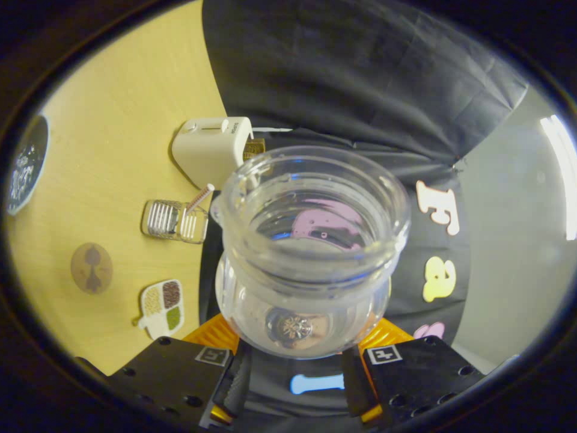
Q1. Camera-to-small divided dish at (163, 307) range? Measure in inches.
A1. Approx. 12.1 inches.

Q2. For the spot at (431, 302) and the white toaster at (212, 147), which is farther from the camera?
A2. The spot at (431, 302).

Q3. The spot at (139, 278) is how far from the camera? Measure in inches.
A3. Approx. 10.7 inches.

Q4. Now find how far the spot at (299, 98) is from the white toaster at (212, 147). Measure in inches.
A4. Approx. 22.7 inches.

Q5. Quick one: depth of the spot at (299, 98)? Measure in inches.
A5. Approx. 27.5 inches.

